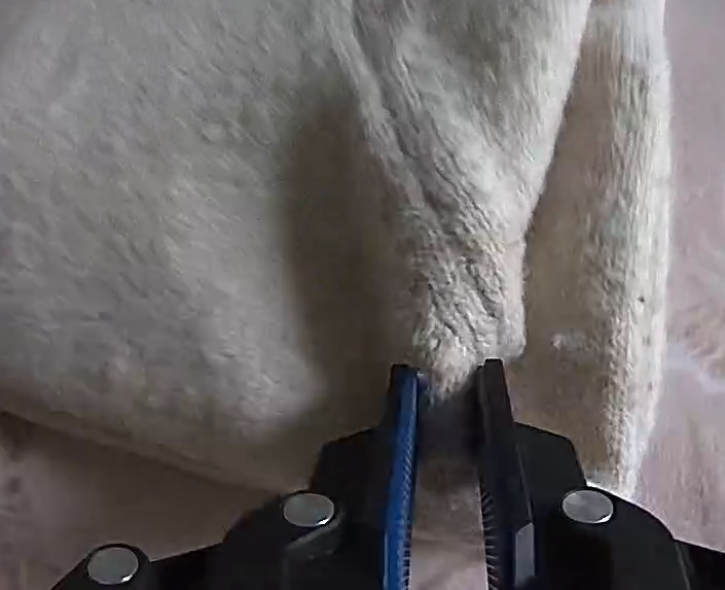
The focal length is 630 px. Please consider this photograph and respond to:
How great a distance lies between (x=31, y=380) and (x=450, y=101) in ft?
0.456

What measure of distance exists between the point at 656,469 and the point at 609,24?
11.5cm

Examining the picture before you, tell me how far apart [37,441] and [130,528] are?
0.055m

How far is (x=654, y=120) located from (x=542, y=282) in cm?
4.8

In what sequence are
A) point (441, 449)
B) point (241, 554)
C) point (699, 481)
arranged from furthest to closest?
1. point (699, 481)
2. point (441, 449)
3. point (241, 554)

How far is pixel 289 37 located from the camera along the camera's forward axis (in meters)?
0.160

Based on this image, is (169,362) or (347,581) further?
(169,362)

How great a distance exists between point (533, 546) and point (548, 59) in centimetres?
10.4

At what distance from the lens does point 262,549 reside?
0.073 m

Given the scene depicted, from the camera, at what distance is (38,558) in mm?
193

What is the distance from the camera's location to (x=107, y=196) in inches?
6.42

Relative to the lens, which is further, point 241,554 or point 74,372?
point 74,372

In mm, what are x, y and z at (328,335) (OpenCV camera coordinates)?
(-7, 8, 133)

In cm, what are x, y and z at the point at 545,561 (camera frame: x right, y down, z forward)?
(2.2, 3.4, 7.3)

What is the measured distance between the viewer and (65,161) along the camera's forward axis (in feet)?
0.563

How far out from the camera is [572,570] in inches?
2.81

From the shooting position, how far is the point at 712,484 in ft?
0.463

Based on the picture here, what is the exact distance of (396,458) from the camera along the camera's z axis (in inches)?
3.64

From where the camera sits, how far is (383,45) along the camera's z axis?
144mm

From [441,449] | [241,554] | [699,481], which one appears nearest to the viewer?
[241,554]

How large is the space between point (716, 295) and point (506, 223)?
84 millimetres

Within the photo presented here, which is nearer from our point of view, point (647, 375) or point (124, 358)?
point (647, 375)

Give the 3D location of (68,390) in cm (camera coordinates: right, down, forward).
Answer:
(-8.1, 2.7, 16.1)
